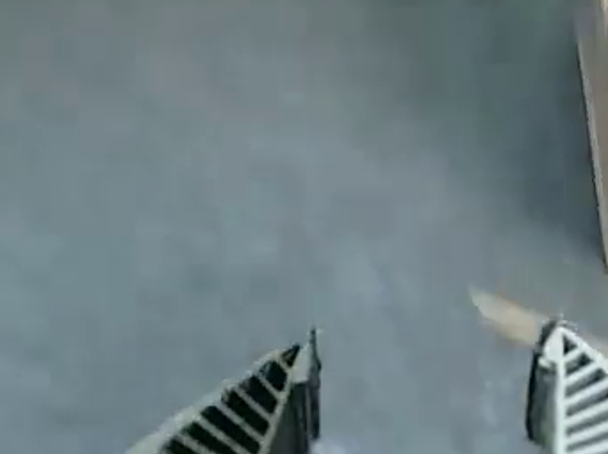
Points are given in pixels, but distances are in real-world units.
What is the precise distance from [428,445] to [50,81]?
250 mm

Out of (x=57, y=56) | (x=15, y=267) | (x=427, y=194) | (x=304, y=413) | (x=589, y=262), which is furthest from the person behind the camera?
(x=57, y=56)

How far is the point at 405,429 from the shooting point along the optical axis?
268 millimetres

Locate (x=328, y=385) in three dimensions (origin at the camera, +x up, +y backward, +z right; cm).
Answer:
(-5.6, -28.4, 0.9)

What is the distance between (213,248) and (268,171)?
1.53 inches

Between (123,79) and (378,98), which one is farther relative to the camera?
(123,79)

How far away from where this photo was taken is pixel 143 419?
0.30m

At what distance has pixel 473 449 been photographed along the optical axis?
258 millimetres

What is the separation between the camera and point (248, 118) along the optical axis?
0.35 metres

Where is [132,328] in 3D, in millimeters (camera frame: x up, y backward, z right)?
(-40, -319, -66)

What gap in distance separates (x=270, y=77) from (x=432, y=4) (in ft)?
0.25

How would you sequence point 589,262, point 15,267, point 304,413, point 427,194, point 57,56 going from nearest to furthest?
point 304,413, point 589,262, point 427,194, point 15,267, point 57,56

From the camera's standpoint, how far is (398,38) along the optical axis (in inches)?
13.43

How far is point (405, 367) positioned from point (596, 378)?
170 mm

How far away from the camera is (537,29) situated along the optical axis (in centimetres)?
32.1

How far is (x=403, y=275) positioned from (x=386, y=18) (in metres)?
0.12

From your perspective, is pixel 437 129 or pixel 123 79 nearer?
pixel 437 129

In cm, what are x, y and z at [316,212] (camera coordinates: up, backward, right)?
(0.6, -31.6, 0.5)

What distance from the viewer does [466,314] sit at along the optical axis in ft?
0.92

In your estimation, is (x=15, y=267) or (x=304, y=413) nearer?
(x=304, y=413)

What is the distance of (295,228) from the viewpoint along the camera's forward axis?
31.6 centimetres

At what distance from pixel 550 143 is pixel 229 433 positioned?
0.22 m

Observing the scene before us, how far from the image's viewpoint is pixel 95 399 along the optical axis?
0.31 m
